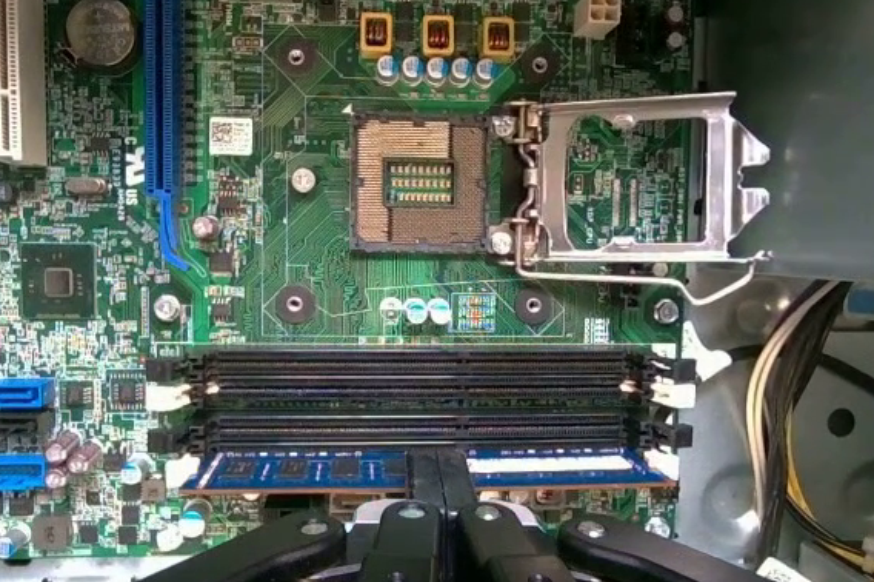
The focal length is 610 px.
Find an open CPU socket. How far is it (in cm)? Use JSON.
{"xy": [425, 180], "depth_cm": 18.9}
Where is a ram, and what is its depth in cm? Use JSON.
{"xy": [331, 468], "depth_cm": 17.6}
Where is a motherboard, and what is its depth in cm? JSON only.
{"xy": [316, 242], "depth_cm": 18.9}
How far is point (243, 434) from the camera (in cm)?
18.4
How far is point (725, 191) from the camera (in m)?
0.170
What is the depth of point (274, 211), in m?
0.188
